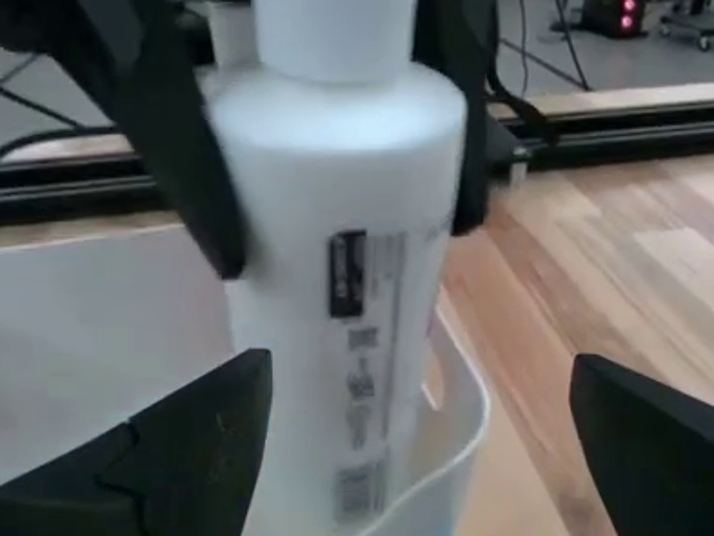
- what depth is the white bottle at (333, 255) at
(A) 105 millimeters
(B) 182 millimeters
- A
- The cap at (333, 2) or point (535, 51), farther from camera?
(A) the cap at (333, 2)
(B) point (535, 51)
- B
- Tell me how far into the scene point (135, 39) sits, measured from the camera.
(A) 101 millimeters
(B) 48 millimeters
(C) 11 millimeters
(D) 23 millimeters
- A
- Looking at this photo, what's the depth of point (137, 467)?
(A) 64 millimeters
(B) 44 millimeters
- A
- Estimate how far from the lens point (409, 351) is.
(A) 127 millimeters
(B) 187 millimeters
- A
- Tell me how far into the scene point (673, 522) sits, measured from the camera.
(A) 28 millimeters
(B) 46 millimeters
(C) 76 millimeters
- C
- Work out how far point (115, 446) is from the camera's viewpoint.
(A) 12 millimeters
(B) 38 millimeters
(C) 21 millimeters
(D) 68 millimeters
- D
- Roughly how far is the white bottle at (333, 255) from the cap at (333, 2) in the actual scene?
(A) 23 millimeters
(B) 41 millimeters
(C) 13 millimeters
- B
